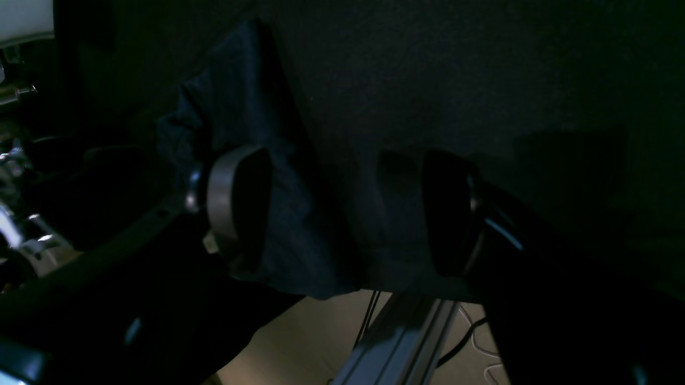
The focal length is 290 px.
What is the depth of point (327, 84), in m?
0.208
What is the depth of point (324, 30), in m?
0.195
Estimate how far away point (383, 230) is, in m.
0.232
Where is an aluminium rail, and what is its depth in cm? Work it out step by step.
Pixel: (401, 337)
Endpoints: (368, 333), (438, 360)
Apparent span = √((438 - 368)² + (360 - 333)²) = 75 px
Real span ≈ 8.3 cm
Depth = focal length · real span / apparent span = 290 · 8.3 / 75 = 32.1 cm
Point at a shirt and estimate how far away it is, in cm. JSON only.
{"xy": [246, 106], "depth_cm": 23.5}
